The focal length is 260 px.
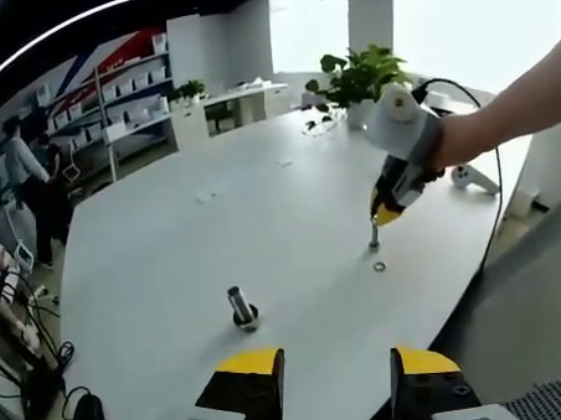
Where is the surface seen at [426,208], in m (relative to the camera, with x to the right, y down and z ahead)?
(0.301, -0.007, 0.488)

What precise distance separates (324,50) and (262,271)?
3809mm

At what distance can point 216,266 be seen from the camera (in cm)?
44.2

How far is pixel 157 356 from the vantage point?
30.3 centimetres

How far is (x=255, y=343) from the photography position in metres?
0.30

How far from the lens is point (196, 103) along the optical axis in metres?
3.10

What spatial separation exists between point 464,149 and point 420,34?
109.66 inches

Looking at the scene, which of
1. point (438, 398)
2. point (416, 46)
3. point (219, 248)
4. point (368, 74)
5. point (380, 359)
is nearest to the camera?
point (438, 398)

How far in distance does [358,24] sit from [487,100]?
5.582 feet

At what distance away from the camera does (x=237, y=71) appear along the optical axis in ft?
16.97

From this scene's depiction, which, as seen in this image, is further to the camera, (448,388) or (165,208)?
(165,208)

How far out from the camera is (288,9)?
3448mm

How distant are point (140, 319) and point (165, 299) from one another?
0.06 meters

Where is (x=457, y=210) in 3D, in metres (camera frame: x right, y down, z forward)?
(0.370, -0.007, 0.466)

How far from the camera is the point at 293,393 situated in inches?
9.43

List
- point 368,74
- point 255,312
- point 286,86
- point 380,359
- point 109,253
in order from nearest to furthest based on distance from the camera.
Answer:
point 380,359
point 255,312
point 109,253
point 368,74
point 286,86

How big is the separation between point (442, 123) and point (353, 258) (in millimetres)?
248

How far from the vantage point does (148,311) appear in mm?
377

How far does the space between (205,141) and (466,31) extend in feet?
8.26

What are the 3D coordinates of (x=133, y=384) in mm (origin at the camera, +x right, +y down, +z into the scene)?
(-222, 229, 265)

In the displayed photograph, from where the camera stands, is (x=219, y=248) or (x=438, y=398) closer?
(x=438, y=398)

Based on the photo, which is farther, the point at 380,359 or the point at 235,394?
the point at 380,359

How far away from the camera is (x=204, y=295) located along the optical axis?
391mm
